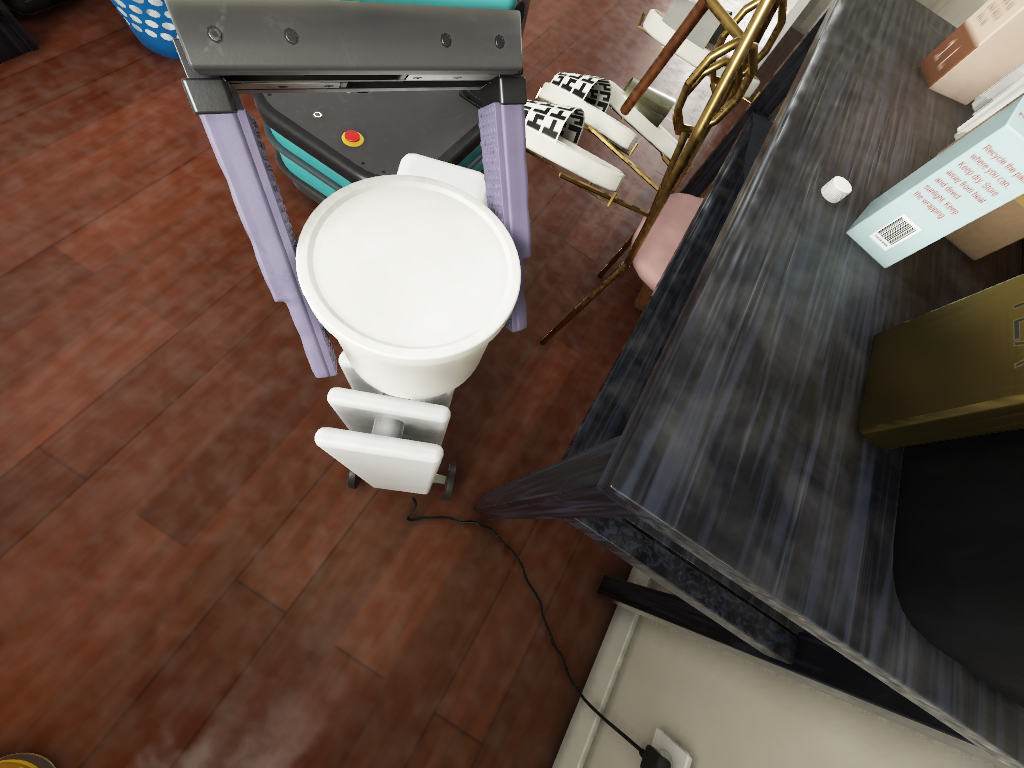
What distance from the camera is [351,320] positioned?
173mm

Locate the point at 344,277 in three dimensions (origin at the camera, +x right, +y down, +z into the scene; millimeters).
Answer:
(-79, -50, 179)

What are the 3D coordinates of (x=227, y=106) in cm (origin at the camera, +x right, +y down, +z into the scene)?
(-10.9, -10.7, 14.6)

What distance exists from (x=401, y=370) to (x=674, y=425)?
0.607ft

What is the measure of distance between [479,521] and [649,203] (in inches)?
50.64

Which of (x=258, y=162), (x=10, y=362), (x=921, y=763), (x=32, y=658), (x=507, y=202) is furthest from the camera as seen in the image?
(x=10, y=362)

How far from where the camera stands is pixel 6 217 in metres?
0.907

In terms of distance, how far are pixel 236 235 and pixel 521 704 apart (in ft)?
4.416

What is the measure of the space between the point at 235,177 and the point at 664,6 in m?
2.735

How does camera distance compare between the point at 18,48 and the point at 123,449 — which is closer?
the point at 123,449

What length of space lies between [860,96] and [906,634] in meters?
0.615

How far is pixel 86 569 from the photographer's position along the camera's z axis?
0.732 meters

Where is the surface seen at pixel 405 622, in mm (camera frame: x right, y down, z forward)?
(-230, 515, 821)

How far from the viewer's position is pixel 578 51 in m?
1.655

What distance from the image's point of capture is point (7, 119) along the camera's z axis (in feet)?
3.234

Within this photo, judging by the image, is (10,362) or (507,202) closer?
(507,202)

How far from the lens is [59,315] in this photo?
0.864m

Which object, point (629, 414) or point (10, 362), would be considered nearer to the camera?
point (629, 414)

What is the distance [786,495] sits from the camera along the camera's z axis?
0.264 metres

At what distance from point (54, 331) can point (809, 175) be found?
141.7 centimetres

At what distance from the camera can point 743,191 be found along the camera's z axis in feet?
1.263

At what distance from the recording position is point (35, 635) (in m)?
0.687

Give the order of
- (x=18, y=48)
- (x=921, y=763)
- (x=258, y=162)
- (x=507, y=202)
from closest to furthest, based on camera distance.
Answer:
(x=258, y=162), (x=507, y=202), (x=921, y=763), (x=18, y=48)
